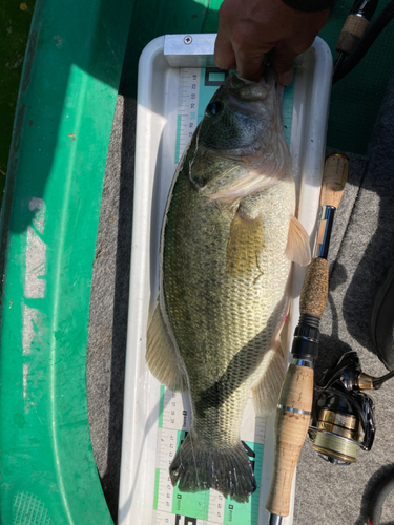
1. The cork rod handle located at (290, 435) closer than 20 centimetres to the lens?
no
